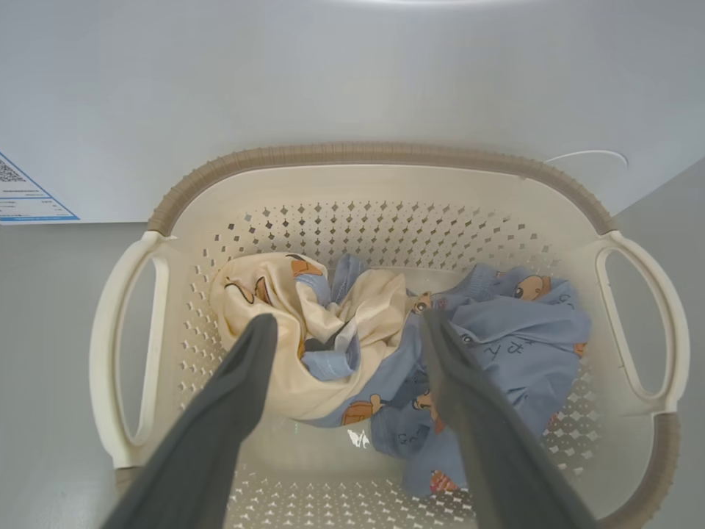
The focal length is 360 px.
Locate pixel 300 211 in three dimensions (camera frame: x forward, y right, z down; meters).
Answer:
(0.262, -0.037, -0.038)

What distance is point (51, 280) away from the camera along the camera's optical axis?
311 mm

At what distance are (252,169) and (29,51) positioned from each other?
0.369 feet

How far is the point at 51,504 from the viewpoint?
0.258 metres

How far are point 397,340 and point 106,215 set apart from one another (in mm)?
255

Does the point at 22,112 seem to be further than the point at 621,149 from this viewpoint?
No

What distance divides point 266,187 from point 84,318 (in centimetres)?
20.6

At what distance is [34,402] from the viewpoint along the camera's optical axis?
279 mm

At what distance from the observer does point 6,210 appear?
278mm

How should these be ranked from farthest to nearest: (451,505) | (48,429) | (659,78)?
(48,429) → (451,505) → (659,78)

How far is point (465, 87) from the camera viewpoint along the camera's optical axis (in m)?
0.192

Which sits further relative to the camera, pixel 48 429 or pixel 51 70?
pixel 48 429

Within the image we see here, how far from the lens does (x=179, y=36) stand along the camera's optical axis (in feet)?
0.498

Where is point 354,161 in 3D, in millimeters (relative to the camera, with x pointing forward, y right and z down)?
(234, 1, -66)

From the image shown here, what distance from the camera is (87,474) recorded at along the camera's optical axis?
0.267m

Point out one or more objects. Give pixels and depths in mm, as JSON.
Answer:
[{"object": "cream garment", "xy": [374, 300], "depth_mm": 240}]

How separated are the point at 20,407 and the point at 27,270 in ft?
0.372

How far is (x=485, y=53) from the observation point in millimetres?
172
